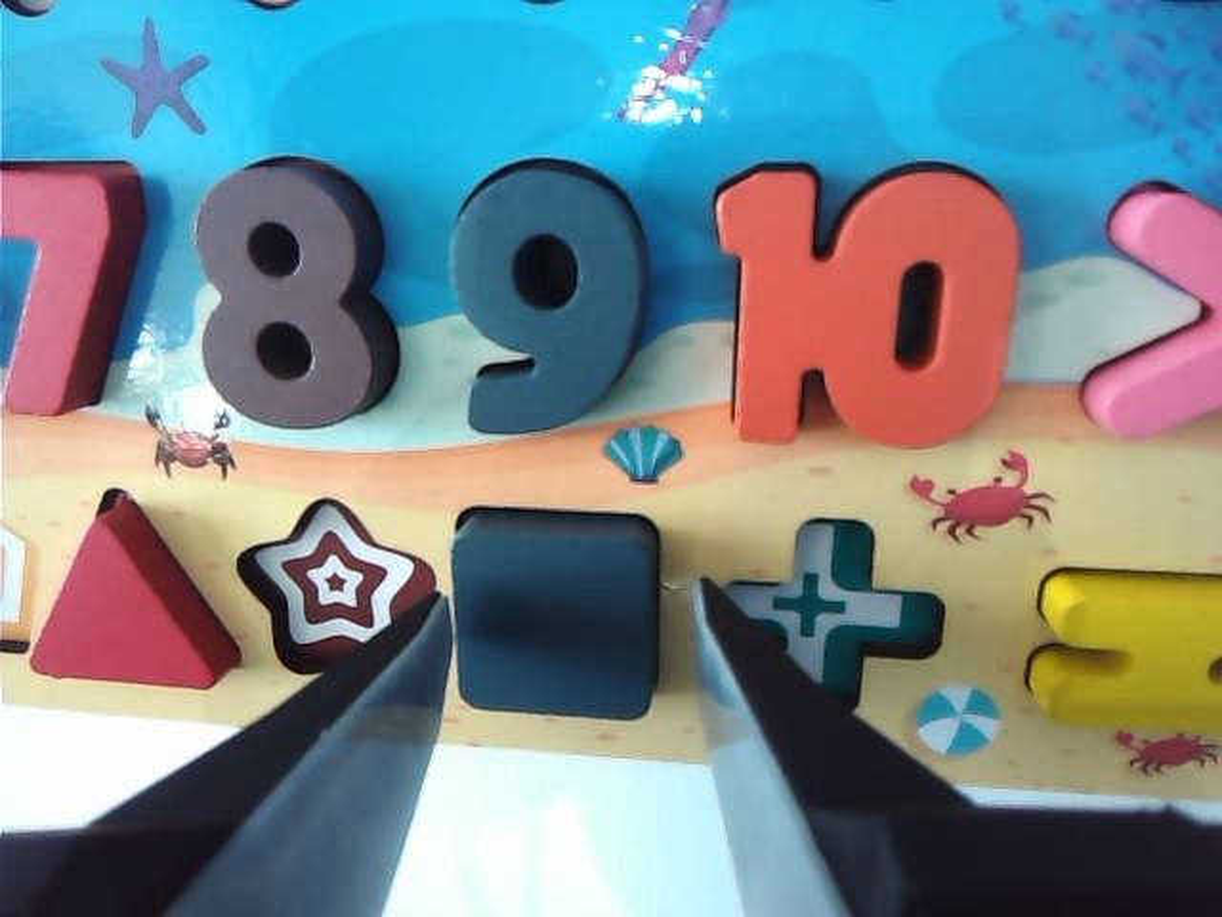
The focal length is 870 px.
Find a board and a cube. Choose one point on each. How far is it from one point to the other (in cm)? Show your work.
Board: pixel (571, 94), depth ≈ 12.6 cm
Cube: pixel (556, 612), depth ≈ 14.5 cm
Offset in the image plane ≈ 7.9 cm
Depth offset = 14.5 − 12.6 = 1.9 cm
Straight-line distance = √(offset in the image plane² + depth offset²) = √(7.9² + 1.9²) = 8.1 cm
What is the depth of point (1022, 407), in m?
0.133
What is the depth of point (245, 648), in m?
0.166
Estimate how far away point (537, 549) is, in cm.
14.1
